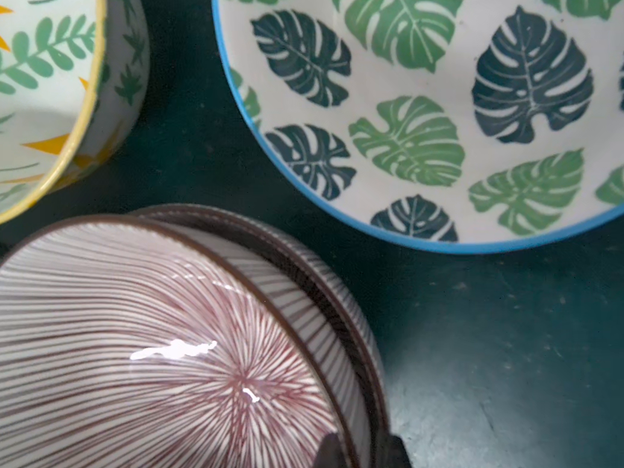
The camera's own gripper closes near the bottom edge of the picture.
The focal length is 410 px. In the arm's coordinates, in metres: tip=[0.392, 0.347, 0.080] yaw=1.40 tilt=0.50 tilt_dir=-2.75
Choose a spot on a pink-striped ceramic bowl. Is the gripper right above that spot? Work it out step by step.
Pink-striped ceramic bowl: pixel (137, 377)
Spot straight below the gripper: (396, 362)
Offset right in the picture ≈ -0.075 m
Offset up in the picture ≈ 0.005 m (measured in the arm's xy plane; from this camera angle, the point appears below the landing spot)
Picture right, in the arm's axes = (cos(yaw), sin(yaw)) = (cos(1.40), sin(1.40)) = (0.170, 0.985)
Picture up, in the arm's axes = (-sin(yaw), cos(yaw)) = (-0.985, 0.170)
Move = offset right * picture right + offset up * picture up = -0.075 * (0.170, 0.985) + 0.005 * (-0.985, 0.170) = (-0.018, -0.073) m
Target = tip + move = (0.392, 0.347) + (-0.018, -0.073) = (0.374, 0.274) m
Length of the move = sqrt((-0.018)^2 + (-0.073)^2) = 0.075 m
Lined up (within 0.02 m)? 0.075 >= 0.02, so no
